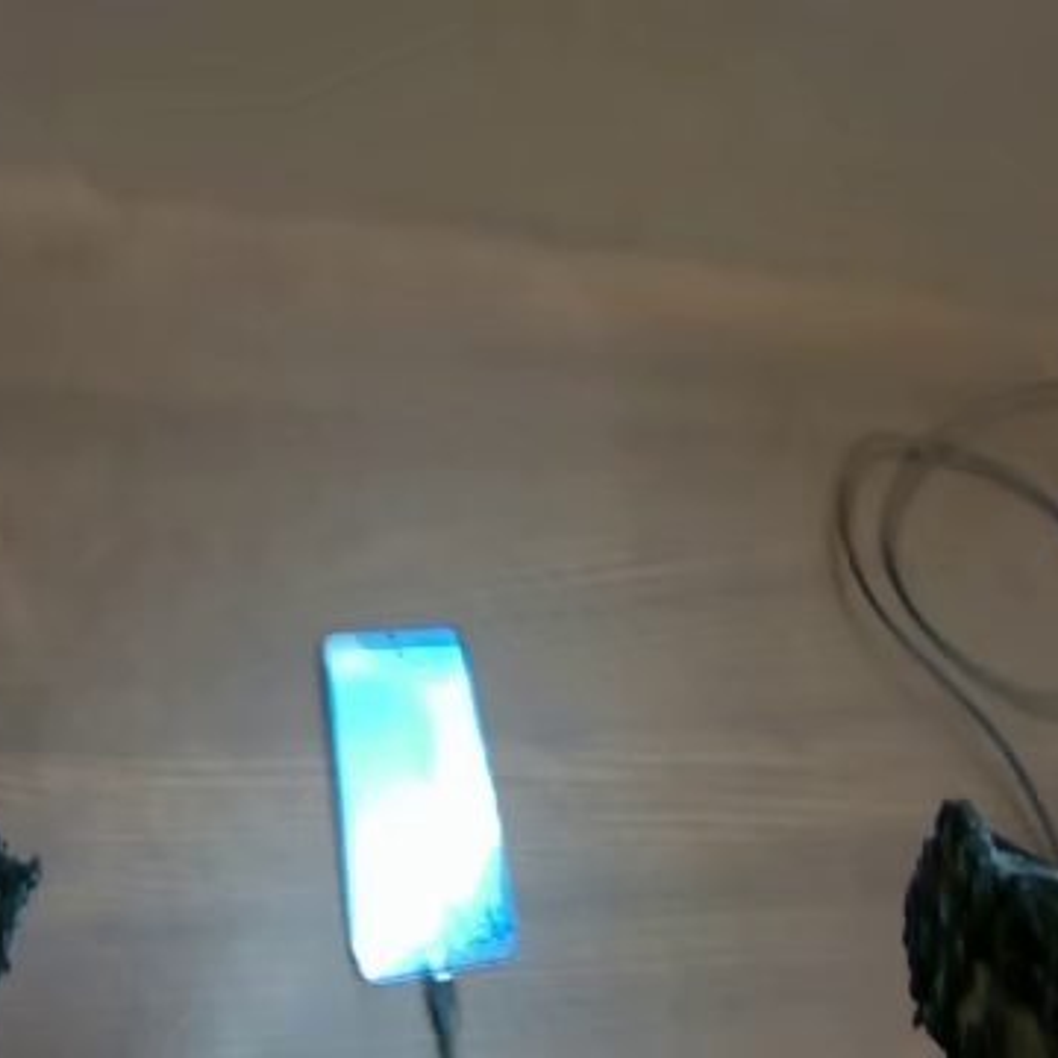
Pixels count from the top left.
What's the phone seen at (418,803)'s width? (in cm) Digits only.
7.4
